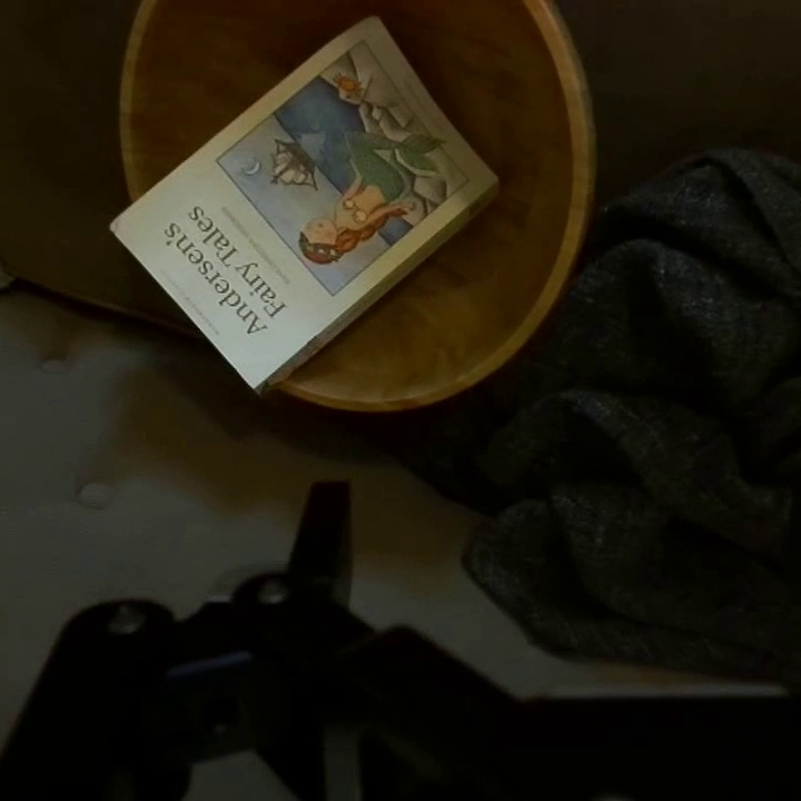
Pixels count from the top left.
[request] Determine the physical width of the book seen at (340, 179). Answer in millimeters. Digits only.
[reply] 129
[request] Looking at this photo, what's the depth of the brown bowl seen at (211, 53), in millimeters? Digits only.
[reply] 477
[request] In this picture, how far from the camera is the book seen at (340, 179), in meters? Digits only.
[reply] 0.474
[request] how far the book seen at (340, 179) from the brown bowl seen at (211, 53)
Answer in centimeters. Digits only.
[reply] 10.6
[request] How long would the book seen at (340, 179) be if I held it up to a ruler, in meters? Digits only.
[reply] 0.187
